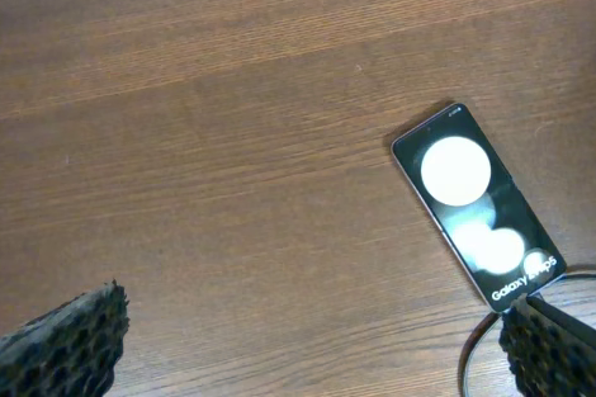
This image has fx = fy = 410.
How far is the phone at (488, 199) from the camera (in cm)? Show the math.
Physical size ≈ 7.1 cm
Edge pixels: (441, 230), (515, 183)
Apparent size = sqrt((515 - 441)^2 + (230 - 183)^2) = 88 px
Distance from the camera = focal length * physical size / apparent size = 410 * 7.1 / 88 = 33.1 cm
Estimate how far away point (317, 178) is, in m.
0.35
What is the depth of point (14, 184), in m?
0.35
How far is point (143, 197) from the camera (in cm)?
35.0
